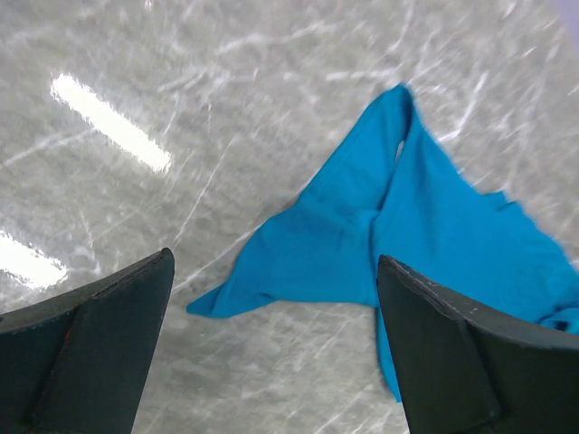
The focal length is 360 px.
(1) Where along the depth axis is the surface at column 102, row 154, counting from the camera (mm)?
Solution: 250 mm
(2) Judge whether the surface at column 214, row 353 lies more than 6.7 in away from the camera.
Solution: Yes
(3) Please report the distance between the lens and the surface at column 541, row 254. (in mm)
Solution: 448 mm
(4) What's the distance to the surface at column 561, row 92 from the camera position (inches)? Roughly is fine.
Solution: 19 in
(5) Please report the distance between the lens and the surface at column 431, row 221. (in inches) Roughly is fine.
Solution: 15 in
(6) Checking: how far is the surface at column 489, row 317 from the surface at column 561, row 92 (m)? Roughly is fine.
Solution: 0.56 m
